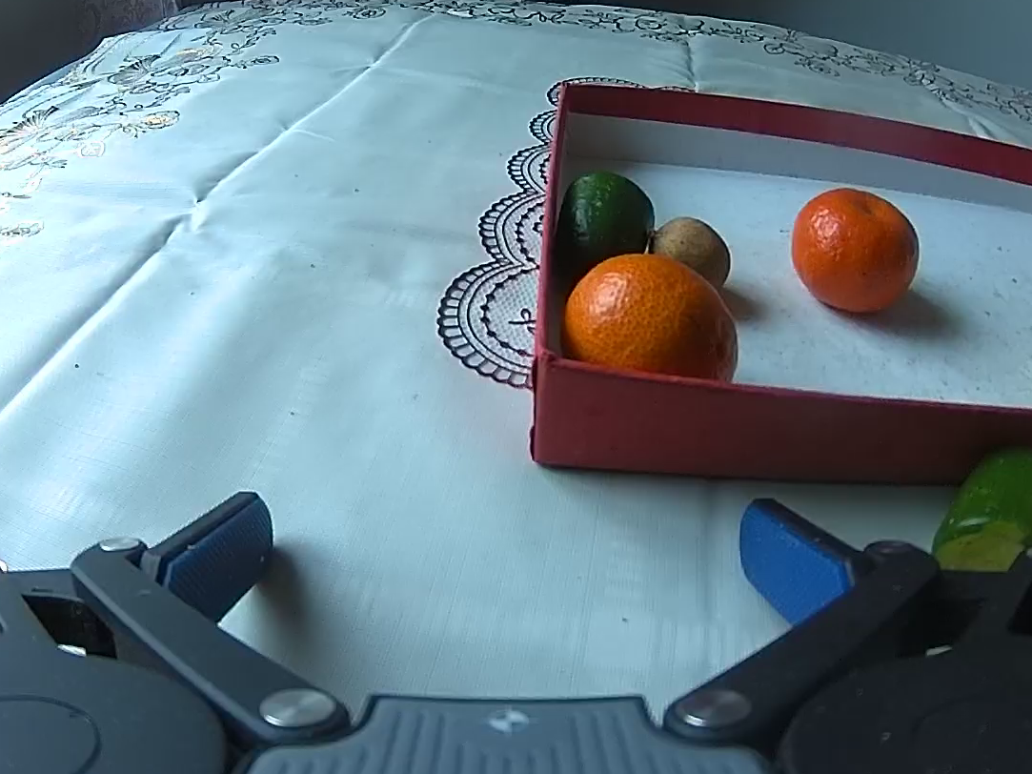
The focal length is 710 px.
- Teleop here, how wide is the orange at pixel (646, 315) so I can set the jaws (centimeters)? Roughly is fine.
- Close to 4 centimeters.
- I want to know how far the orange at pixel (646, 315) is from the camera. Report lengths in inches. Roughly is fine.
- Depth: 6 inches.
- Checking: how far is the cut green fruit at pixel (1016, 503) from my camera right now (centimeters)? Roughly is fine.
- Roughly 12 centimeters from the viewpoint.
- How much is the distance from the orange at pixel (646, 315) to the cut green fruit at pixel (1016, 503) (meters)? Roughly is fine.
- 0.09 meters or so.
